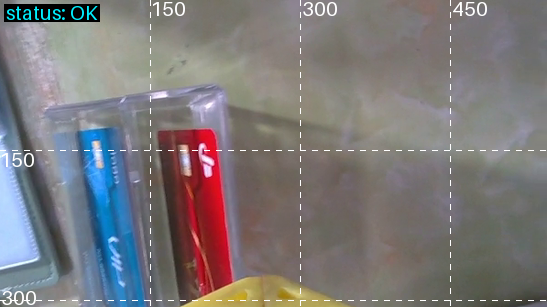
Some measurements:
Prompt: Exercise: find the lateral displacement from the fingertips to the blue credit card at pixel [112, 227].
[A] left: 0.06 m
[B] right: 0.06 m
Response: [A]

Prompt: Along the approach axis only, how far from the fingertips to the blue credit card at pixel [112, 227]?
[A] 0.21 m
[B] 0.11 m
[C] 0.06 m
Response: [C]

